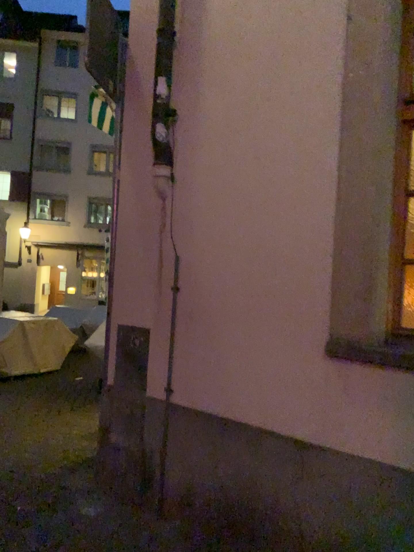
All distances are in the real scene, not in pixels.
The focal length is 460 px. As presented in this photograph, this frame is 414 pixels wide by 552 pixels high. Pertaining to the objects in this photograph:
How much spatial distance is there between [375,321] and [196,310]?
97 centimetres

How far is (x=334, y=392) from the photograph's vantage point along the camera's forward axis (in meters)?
2.07

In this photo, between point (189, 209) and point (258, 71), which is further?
point (189, 209)

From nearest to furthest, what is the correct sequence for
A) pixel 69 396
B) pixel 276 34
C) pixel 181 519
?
pixel 276 34
pixel 181 519
pixel 69 396

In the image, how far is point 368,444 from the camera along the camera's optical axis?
6.40 feet

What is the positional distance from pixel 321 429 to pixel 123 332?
1404 mm

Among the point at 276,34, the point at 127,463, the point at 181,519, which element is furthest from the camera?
the point at 127,463

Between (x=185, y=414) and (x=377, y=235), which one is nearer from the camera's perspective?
(x=377, y=235)

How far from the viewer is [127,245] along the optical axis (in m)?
2.95

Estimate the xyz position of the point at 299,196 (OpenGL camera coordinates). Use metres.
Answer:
(0.46, 0.36, -2.23)

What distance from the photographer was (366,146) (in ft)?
6.81

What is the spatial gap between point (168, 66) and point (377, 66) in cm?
130

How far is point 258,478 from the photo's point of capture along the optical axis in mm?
2256

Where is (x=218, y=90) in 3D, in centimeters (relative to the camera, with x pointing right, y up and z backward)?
(7, 101, -258)

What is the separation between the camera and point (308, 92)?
2232 millimetres

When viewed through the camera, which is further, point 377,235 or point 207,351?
point 207,351

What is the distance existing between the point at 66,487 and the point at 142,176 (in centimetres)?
207

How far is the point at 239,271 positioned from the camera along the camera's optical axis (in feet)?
7.97

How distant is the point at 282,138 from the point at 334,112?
279 mm

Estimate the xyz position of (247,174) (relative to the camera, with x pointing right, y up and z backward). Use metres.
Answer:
(0.22, 0.50, -2.42)

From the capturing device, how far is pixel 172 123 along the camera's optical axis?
2775mm

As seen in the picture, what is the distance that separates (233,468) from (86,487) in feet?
3.85

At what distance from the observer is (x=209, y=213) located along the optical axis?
8.43 feet
